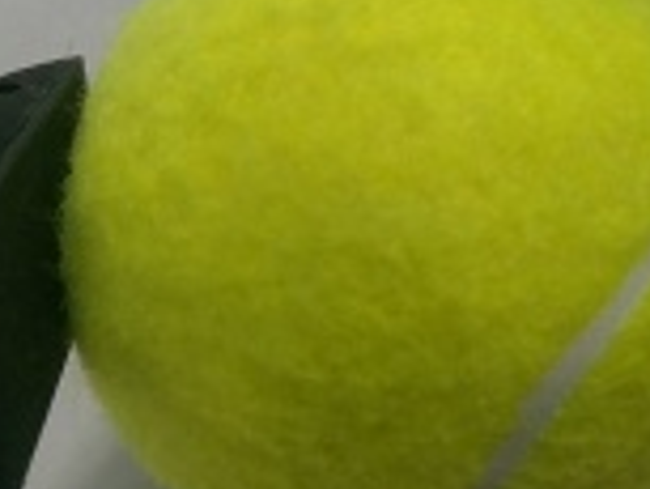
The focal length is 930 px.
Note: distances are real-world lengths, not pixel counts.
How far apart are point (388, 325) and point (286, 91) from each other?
15 millimetres

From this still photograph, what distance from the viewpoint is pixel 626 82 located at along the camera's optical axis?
0.187ft

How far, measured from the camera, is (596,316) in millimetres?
56

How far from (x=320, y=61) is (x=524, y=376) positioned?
0.074 ft

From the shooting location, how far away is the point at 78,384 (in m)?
0.14

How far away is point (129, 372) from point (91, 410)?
0.249 feet

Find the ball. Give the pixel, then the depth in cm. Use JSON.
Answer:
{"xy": [418, 223], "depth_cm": 5.3}

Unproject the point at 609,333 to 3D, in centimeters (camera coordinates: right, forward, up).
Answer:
(1.7, 5.6, -0.5)

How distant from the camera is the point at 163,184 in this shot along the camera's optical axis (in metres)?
0.06

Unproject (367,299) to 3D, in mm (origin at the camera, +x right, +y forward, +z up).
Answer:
(3, 54, -3)

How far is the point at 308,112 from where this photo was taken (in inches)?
2.17

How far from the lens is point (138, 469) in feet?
0.45

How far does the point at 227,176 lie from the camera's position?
0.06m

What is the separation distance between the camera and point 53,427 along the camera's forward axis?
0.14m
